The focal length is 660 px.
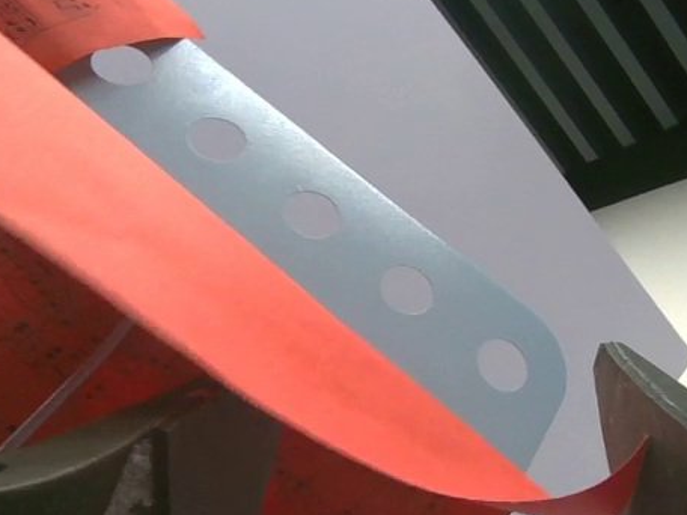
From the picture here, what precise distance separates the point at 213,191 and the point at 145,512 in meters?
0.154

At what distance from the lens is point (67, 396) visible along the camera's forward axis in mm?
188

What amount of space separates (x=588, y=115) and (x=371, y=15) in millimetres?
1148

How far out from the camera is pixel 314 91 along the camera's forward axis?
64.8cm

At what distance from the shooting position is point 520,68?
1698mm

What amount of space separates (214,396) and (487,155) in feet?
2.187

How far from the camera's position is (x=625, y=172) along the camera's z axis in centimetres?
165.8

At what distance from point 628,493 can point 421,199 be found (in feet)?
1.924

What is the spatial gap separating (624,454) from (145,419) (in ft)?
0.273

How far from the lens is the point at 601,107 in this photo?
1585 mm

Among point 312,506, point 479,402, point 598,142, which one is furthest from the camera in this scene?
point 598,142

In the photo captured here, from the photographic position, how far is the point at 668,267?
124.1cm

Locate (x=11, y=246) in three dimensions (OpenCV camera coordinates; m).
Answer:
(-0.093, -0.003, 0.205)

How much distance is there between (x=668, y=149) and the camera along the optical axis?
5.044 feet

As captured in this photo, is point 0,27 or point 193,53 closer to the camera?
point 0,27

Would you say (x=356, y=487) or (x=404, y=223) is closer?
(x=356, y=487)

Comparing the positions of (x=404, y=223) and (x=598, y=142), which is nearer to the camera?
(x=404, y=223)

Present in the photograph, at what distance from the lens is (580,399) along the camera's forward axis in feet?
2.432

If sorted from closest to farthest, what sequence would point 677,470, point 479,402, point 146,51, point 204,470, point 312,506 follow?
point 677,470
point 204,470
point 312,506
point 479,402
point 146,51

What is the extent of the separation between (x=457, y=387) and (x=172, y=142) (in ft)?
0.424

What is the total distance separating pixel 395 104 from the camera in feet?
2.269

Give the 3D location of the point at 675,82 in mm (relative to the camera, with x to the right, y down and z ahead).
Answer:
(773, -414, 1426)

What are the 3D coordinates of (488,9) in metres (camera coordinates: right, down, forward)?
(0.372, -0.633, 1.642)
